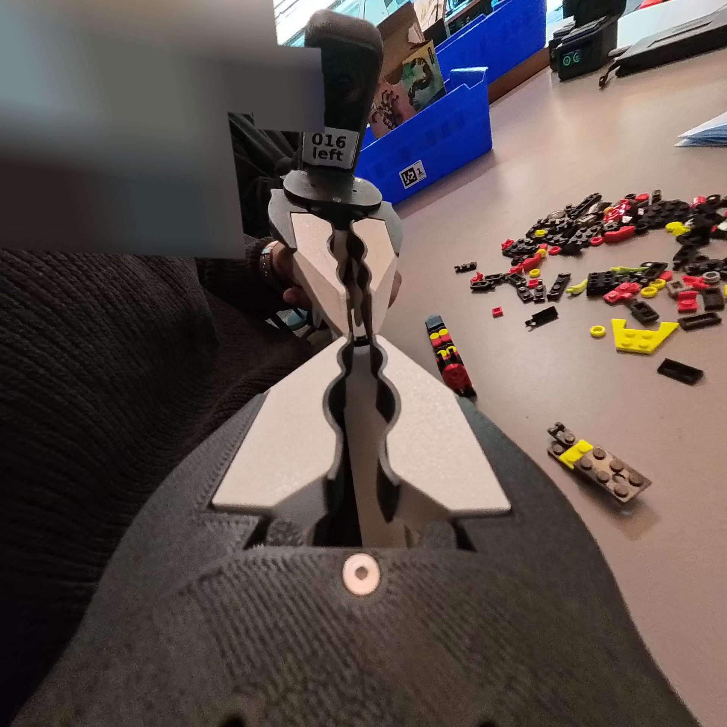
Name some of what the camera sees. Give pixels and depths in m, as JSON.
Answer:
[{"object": "table", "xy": [551, 197], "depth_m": 0.336}]

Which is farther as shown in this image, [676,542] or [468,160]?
[468,160]

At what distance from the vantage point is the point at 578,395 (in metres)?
0.185

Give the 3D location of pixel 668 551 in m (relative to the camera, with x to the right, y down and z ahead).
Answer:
(0.127, 0.078, 0.127)

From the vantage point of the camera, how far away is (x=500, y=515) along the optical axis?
0.063 metres

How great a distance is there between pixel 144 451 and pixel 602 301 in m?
0.310

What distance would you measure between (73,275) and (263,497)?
0.173 metres

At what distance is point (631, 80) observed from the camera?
421 mm

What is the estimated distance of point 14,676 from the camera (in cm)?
10.7

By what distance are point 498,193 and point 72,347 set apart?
0.459m

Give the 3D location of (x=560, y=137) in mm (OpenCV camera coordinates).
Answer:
(268, -307, 415)

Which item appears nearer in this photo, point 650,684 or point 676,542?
point 650,684

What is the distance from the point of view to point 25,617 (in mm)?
109

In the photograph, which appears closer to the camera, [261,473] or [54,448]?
[261,473]

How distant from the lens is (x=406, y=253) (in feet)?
1.359

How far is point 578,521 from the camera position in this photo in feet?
0.202

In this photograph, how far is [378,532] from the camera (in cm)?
18.9

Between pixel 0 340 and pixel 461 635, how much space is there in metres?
0.181
